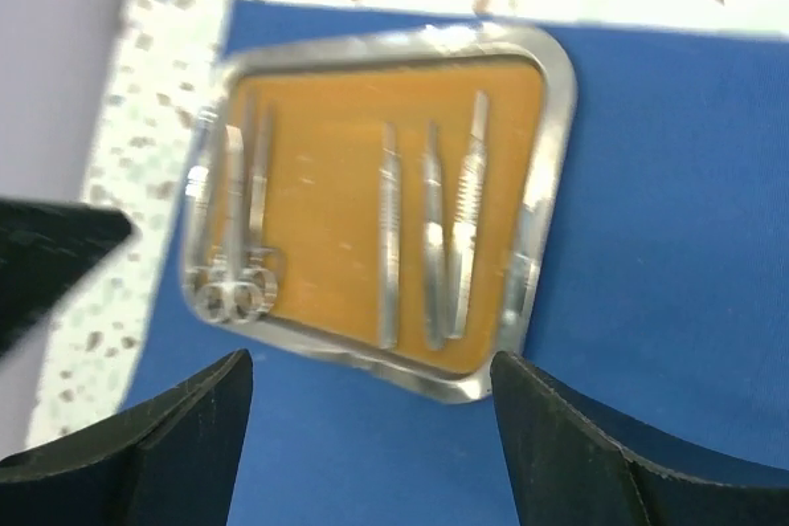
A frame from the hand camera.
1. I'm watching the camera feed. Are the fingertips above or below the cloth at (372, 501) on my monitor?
above
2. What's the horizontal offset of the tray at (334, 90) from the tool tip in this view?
left 24 mm
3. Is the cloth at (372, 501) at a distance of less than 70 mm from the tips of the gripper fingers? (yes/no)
no
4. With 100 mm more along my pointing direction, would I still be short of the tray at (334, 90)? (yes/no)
yes
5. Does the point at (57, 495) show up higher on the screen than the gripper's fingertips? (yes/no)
no
